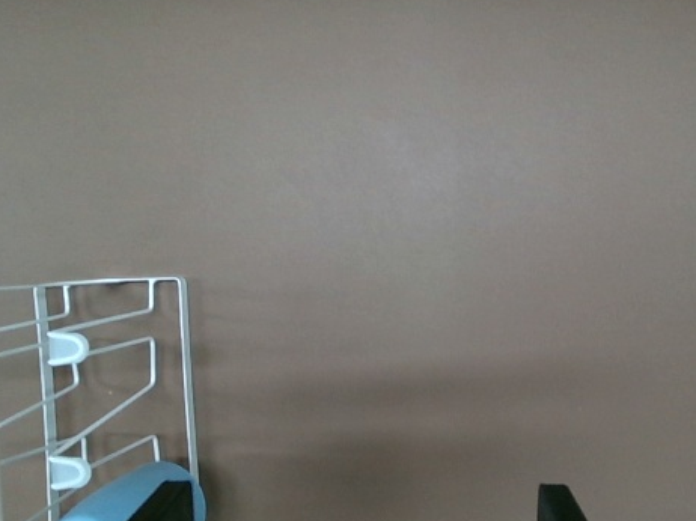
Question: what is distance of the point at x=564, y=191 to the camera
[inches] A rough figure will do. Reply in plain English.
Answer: The distance between the lens and the point at x=564, y=191 is 19 in.

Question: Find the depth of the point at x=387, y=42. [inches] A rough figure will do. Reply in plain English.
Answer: Measured from the camera, the point at x=387, y=42 is 20 in away.

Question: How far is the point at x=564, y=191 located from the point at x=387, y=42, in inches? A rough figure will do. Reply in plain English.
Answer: A straight line from the point at x=564, y=191 to the point at x=387, y=42 would be 8 in long.

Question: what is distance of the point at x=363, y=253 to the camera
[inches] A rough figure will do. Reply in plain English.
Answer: The point at x=363, y=253 sits 20 in from the camera.

